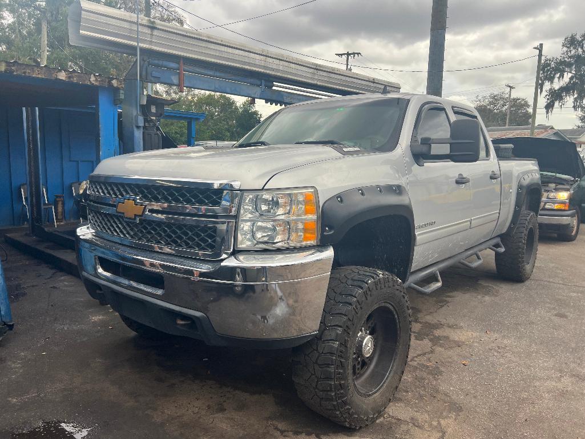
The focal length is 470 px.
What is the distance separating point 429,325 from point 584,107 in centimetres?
4449

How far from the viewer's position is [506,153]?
18.9 feet

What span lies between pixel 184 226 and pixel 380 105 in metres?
1.96

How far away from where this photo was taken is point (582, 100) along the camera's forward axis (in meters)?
39.9

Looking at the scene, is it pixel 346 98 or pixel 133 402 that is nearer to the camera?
pixel 133 402

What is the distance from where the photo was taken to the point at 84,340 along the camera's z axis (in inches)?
147

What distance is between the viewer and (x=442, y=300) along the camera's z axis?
4977 mm

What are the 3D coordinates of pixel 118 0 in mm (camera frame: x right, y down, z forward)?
(-9354, -11746, 25281)

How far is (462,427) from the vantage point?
2.62m

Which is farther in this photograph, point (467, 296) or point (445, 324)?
point (467, 296)

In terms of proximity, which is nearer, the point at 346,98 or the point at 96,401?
the point at 96,401

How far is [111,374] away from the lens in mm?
3166

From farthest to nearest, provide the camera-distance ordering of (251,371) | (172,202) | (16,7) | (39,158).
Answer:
(16,7) > (39,158) > (251,371) > (172,202)

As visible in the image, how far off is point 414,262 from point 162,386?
1911mm

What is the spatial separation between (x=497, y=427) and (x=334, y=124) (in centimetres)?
227

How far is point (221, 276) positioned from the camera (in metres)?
2.17

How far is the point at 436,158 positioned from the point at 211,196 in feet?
6.22

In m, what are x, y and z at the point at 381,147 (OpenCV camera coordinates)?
(0.60, -0.49, 3.18)

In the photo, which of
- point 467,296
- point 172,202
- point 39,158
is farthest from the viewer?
point 39,158

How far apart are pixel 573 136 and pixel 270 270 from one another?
5925cm

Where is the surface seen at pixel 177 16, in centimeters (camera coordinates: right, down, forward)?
(-638, -1127, 2617)

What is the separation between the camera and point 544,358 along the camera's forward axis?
3562mm

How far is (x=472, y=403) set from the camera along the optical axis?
113 inches
